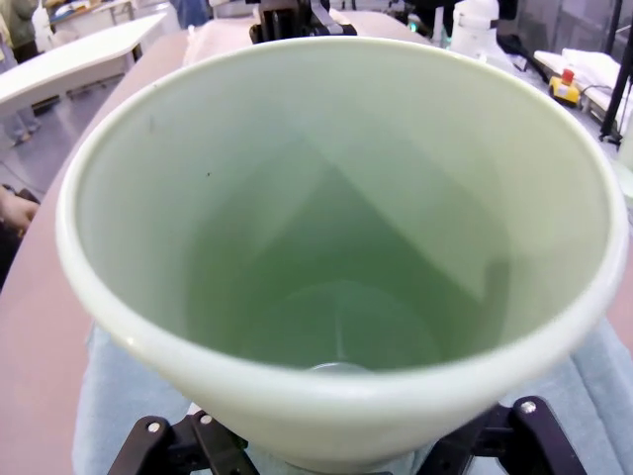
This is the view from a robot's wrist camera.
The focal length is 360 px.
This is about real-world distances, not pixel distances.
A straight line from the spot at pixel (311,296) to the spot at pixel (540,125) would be one hundred eight millimetres long.
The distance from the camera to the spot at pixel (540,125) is seventy-eight millimetres.
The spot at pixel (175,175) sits ninety-five millimetres from the camera.
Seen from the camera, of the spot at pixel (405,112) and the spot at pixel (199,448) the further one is the spot at pixel (405,112).
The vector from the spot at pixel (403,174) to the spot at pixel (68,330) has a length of two hundred thirty-nine millimetres.
